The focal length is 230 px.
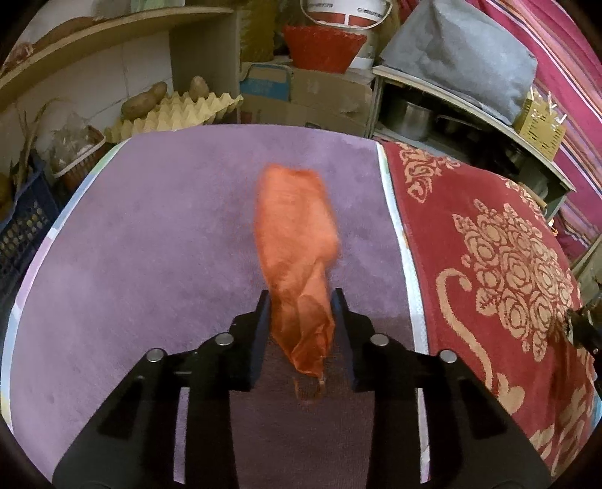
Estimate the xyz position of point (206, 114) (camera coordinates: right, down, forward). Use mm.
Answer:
(-212, -282, 437)

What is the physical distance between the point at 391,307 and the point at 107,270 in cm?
20.2

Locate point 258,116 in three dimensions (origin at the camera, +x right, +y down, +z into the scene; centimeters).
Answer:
(-11.6, -33.7, 56.9)

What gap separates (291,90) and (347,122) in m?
0.16

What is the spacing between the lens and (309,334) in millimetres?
107

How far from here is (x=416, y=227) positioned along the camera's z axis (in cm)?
17.8

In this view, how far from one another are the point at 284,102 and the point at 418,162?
0.42 metres

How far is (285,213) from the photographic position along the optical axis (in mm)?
149

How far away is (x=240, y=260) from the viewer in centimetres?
14.6

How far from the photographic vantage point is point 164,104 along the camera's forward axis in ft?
1.56

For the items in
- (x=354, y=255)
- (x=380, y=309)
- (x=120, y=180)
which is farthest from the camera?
(x=120, y=180)

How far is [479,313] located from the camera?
12.9 centimetres

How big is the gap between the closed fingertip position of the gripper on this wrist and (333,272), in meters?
0.03

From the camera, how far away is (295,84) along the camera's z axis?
0.47 m

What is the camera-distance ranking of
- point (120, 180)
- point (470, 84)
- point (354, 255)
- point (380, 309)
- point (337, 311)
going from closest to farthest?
point (337, 311) < point (380, 309) < point (354, 255) < point (120, 180) < point (470, 84)

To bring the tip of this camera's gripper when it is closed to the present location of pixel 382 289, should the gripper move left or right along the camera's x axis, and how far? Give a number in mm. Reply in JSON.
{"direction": "right", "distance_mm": 52}

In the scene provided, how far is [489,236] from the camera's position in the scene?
0.599ft

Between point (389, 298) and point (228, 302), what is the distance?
98 mm

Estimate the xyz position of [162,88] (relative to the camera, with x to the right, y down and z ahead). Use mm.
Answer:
(-388, -423, 462)

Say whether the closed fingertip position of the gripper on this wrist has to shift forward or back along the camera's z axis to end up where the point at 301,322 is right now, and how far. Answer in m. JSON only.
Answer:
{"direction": "back", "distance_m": 0.021}

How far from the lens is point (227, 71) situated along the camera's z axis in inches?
18.71

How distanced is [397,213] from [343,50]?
52.3 cm

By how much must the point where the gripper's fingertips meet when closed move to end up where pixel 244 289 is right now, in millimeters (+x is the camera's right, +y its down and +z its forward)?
(-33, -5, 3)

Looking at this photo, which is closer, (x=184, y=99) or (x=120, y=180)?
(x=120, y=180)

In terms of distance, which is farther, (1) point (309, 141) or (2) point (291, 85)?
(2) point (291, 85)

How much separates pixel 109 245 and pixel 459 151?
0.93m

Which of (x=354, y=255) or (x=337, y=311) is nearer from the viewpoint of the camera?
(x=337, y=311)
